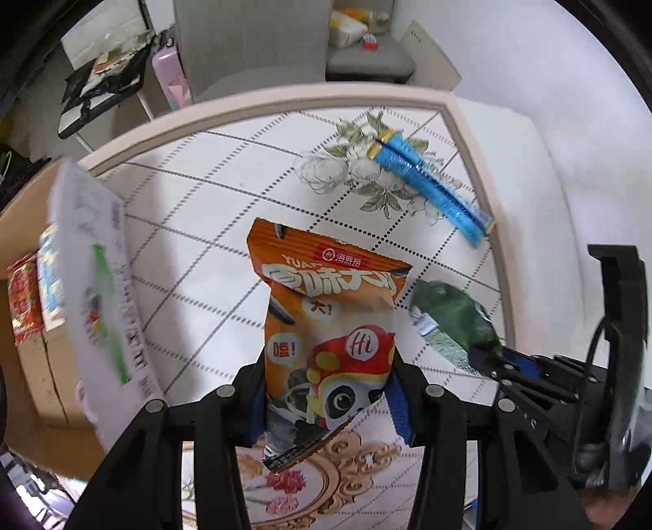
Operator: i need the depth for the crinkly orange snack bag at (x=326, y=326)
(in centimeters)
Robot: The depth is 9.1 cm.
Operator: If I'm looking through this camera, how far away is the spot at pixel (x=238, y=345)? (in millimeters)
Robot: I'd estimate 221 mm.
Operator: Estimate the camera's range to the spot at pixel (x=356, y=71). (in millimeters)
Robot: 639 mm, roughly.
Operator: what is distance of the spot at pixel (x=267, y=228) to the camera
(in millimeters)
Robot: About 101 mm from the camera.
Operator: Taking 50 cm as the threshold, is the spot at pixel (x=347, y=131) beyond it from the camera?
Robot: nope
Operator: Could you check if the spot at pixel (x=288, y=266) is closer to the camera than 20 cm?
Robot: yep
